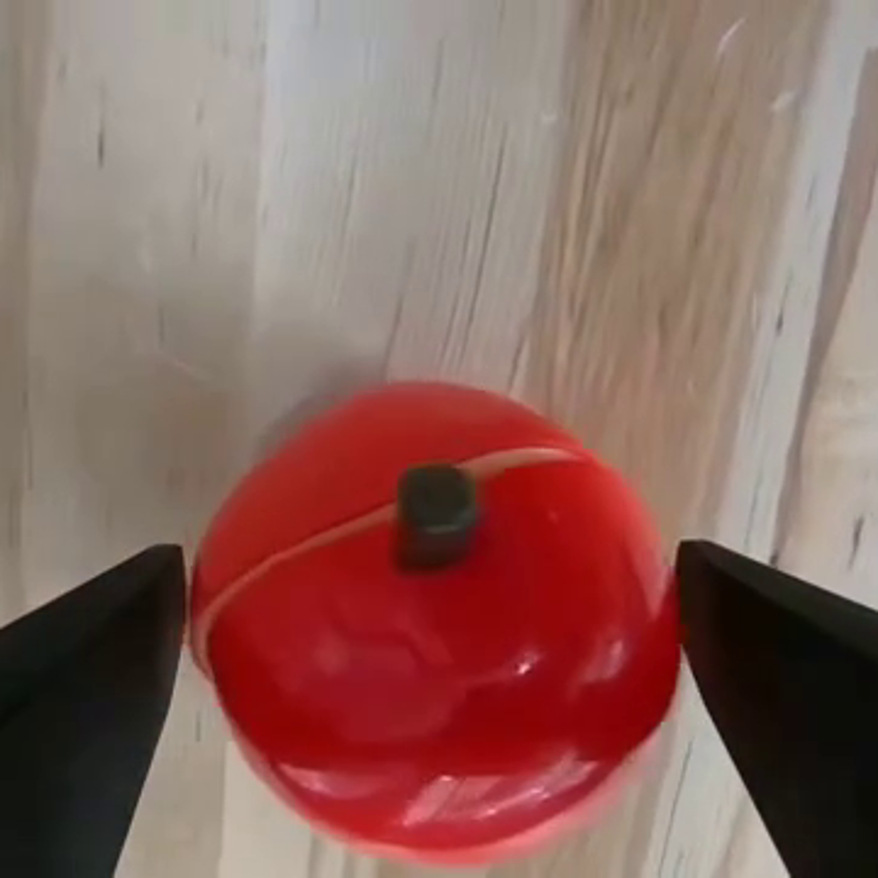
Question: Do you know how wide the red round toy fruit is?
Options: 2 inches | 3 inches
Answer: 2 inches

Question: Depth to the red round toy fruit, please.
Options: 3 inches | 34 inches | 16 inches | 7 inches
Answer: 3 inches

